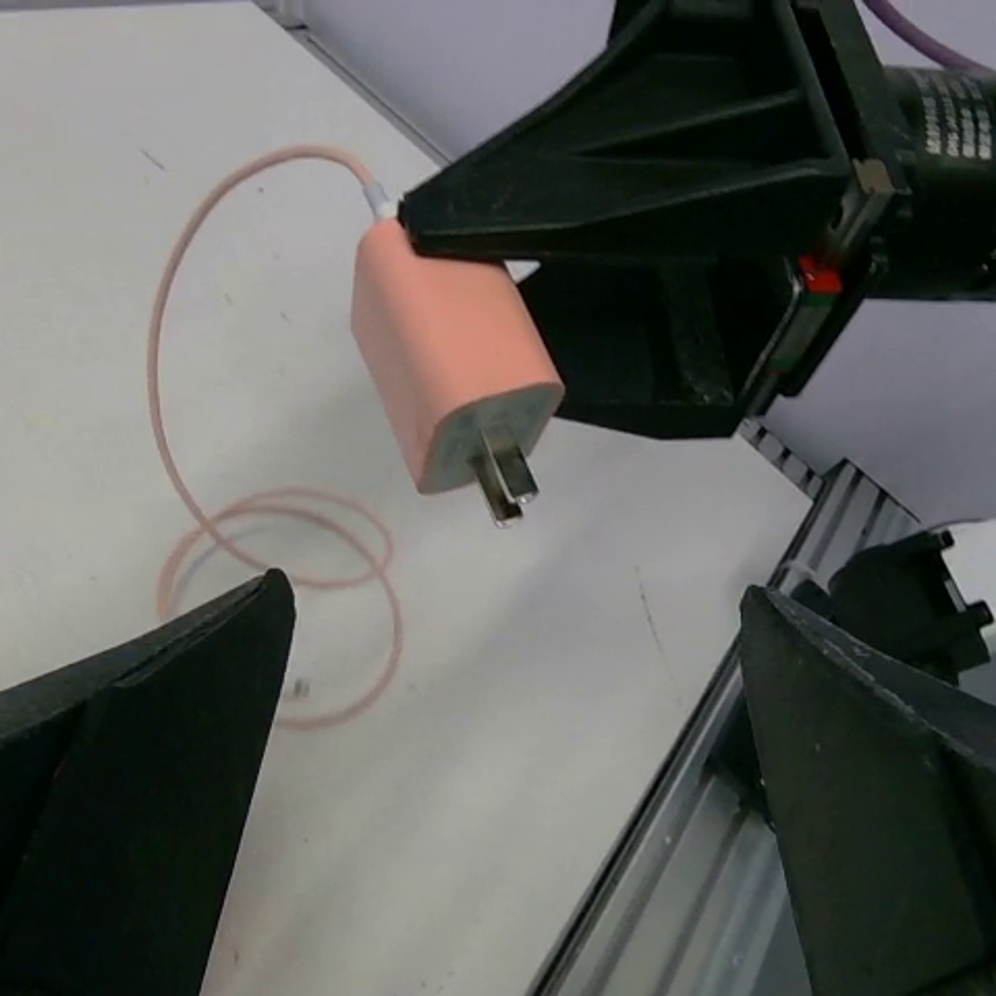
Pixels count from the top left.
<question>What's the distance to the pink plug from the camera position?</question>
<answer>About 141 mm.</answer>
<question>In the real world, how long is the pink plug?</question>
<answer>About 56 mm.</answer>
